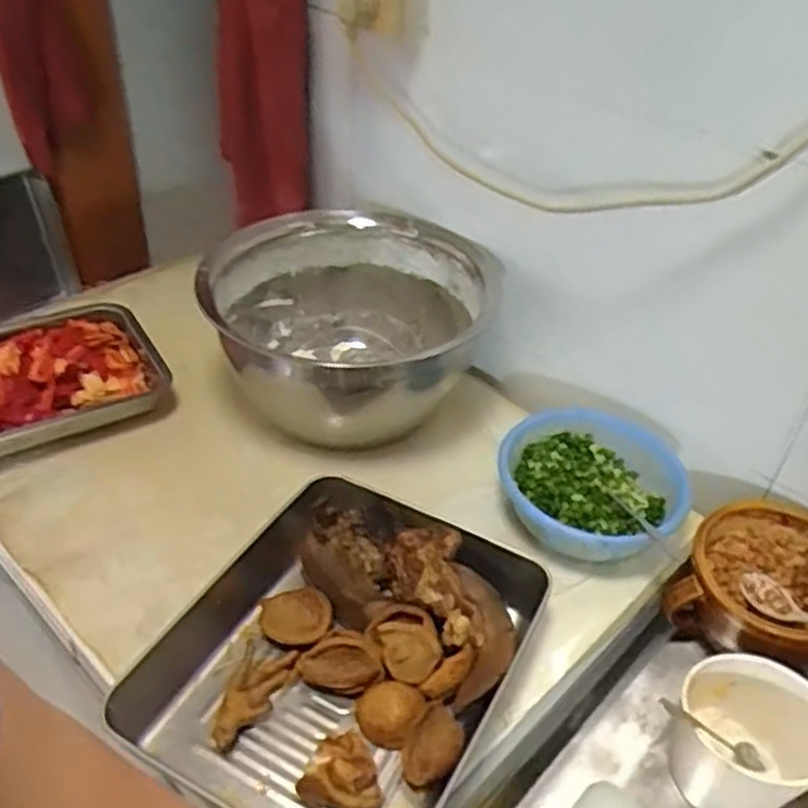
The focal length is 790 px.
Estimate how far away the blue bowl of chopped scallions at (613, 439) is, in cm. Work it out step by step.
Endpoints: (500, 484), (689, 484)
True size: about 19.3 cm
Size in the image = 689 - 500 = 189 px
Distance = focal length * true size / size in the image = 790 * 19.3 / 189 = 80.7 cm
